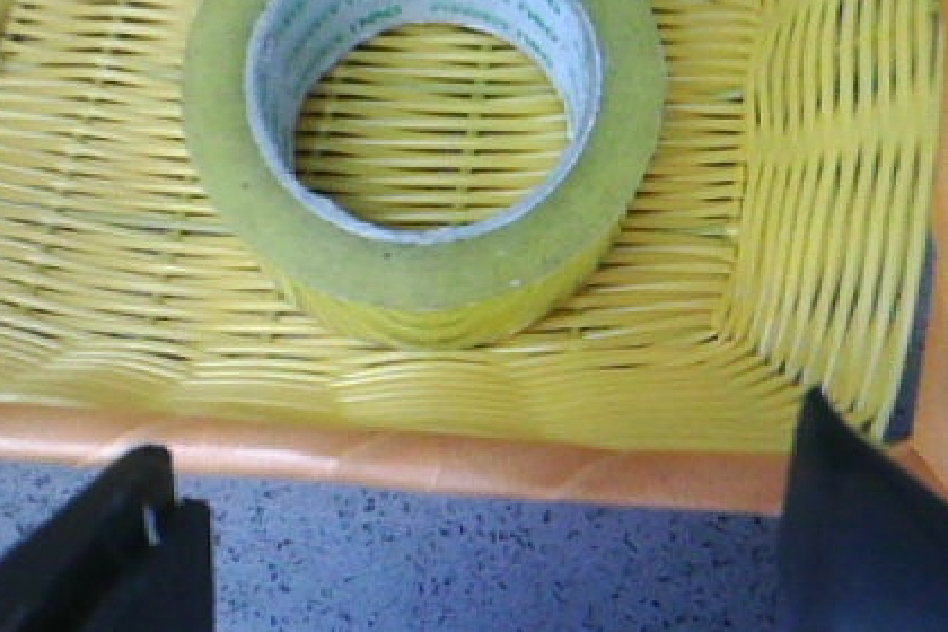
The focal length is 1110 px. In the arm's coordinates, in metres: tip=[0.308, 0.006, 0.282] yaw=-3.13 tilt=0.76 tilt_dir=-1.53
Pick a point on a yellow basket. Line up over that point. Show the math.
Yellow basket: pixel (5, 274)
Going straight down, the gripper lands at: (516, 615)
Gap right in the image ≈ -0.127 m
Gap up in the image ≈ 0.083 m
Image right, in the arm's axes = (cos(yaw), sin(yaw)) = (cos(-3.13), sin(-3.13)) = (-1.000, -0.012)
Image up, in the arm's axes = (-sin(yaw), cos(yaw)) = (0.012, -1.000)
Move = gap right × image right + gap up × image up = -0.127 × (-1.000, -0.012) + 0.083 × (0.012, -1.000) = (0.128, -0.081) m
Target = tip + move = (0.308, 0.006) + (0.128, -0.081) = (0.436, -0.075) m
Distance to move = √(0.128² + (-0.081)²) = 0.151 m
Already lined up (within 0.02 m)? 0.151 ≥ 0.02, so no
